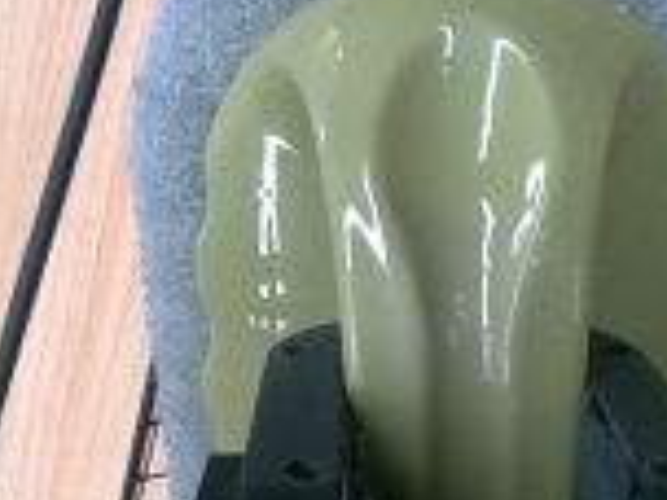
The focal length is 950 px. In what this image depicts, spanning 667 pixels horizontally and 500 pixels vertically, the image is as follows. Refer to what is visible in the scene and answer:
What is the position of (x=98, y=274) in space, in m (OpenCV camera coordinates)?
(-0.080, 0.009, 0.327)

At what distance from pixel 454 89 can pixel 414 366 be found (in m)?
0.025

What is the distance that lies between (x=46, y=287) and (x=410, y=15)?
0.920 ft

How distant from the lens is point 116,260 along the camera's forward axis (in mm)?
323

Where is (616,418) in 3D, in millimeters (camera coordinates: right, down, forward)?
(25, 15, 81)

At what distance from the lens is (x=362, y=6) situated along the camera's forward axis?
0.090m

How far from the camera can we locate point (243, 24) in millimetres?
98

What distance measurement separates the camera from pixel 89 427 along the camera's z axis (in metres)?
0.327

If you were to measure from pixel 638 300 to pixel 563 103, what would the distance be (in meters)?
0.027

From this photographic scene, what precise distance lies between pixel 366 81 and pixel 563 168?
19 mm

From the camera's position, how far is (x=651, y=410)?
0.271ft

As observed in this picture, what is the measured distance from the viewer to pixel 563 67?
0.277ft

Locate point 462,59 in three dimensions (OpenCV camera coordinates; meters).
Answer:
(0.011, -0.017, 0.086)

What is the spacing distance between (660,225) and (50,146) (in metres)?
0.283

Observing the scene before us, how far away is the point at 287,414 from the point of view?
0.083 m

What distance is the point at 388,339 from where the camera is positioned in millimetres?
85

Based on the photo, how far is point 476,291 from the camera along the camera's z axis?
8.4cm
